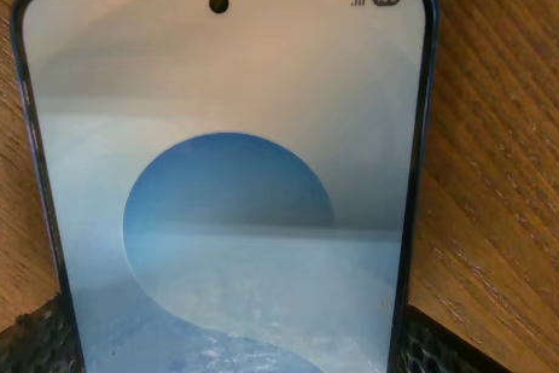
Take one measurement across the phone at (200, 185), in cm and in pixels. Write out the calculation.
Actual span ≈ 7.2 cm
Opposite edges: (40, 187), (417, 184)
Span in pixels = √((417 − 40)² + (187 − 184)²) = 377 px
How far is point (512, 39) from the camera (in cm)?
7.9
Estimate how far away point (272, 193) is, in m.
0.074
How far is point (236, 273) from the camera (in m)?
0.079
